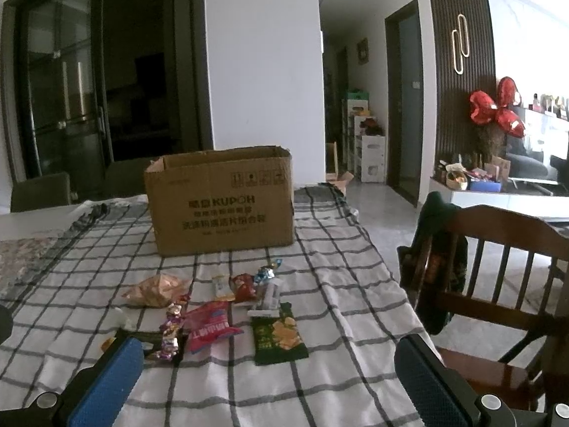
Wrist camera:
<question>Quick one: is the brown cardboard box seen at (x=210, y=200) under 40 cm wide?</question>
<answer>Yes.</answer>
